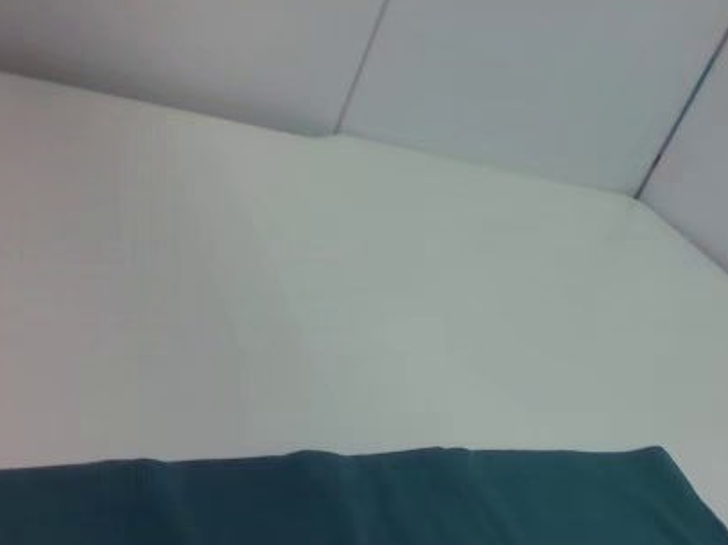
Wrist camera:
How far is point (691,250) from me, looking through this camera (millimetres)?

1101

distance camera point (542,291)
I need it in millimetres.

846

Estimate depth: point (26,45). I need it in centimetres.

80.3

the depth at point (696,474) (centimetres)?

68.3

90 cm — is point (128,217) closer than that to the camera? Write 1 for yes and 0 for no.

1

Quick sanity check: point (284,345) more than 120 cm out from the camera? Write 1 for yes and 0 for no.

0

